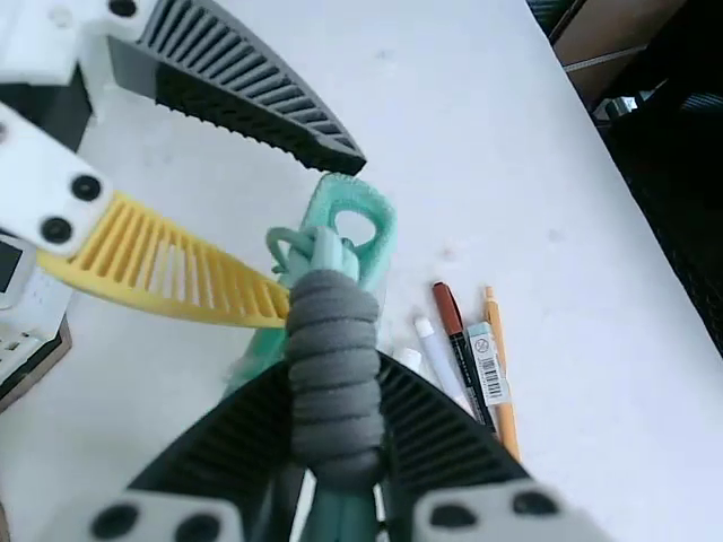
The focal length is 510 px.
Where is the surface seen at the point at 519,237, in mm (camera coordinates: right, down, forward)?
(125, -29, 433)

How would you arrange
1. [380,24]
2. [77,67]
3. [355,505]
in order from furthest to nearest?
[380,24], [77,67], [355,505]

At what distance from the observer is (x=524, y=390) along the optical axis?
0.389 meters

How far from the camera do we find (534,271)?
428 mm

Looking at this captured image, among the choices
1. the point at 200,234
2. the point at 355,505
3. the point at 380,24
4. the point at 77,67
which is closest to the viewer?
the point at 355,505

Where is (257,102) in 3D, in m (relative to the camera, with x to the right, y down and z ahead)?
(-0.029, -0.043, 0.130)

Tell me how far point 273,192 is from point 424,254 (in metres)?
0.123

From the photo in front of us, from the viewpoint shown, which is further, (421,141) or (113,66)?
(421,141)

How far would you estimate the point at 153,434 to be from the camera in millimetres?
296

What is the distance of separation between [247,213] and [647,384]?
35.4cm

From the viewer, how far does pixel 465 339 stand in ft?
1.233

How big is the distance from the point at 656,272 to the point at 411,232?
247 millimetres

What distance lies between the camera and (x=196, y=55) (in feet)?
0.416

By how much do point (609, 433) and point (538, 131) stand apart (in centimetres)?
27.1

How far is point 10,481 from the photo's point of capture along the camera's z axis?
0.875ft

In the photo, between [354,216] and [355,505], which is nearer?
[355,505]

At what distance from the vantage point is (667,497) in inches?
15.86

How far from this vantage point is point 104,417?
0.291 m

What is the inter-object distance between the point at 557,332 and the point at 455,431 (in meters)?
0.349

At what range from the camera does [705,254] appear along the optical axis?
1.916 feet

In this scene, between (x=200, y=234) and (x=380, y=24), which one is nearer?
(x=200, y=234)

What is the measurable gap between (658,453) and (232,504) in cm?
43.3

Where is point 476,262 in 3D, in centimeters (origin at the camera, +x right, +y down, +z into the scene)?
(8.4, -0.7, 41.0)
